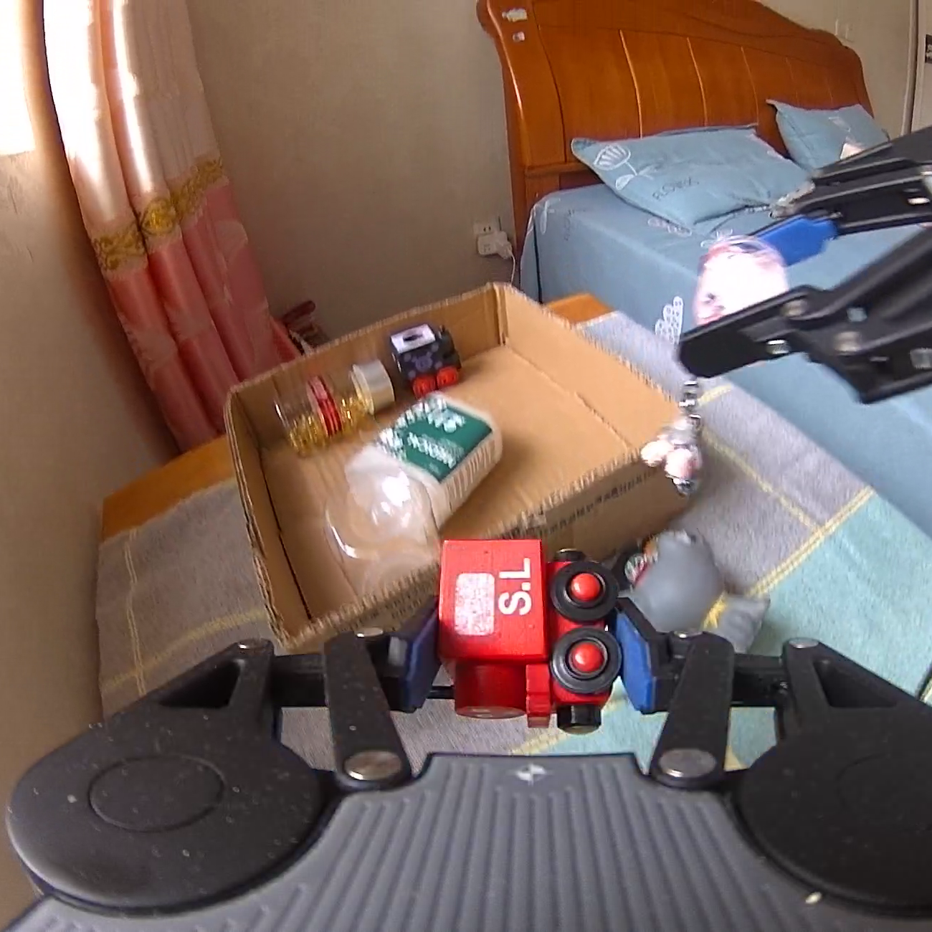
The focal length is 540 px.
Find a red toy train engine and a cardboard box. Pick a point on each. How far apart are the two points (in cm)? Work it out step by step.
Red toy train engine: pixel (526, 642), depth ≈ 12.8 cm
Cardboard box: pixel (573, 416), depth ≈ 39.5 cm
Gap across the image ≈ 9.5 cm
Depth gap = 39.5 - 12.8 = 26.7 cm
Straight-line distance = sqrt(gap across the image^2 + depth gap^2) = sqrt(9.5^2 + 26.7^2) = 28.3 cm
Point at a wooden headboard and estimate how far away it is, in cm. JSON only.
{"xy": [598, 69], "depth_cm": 107.0}
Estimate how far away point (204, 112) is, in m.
0.66
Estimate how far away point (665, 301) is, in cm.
93.2
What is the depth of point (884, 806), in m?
0.04
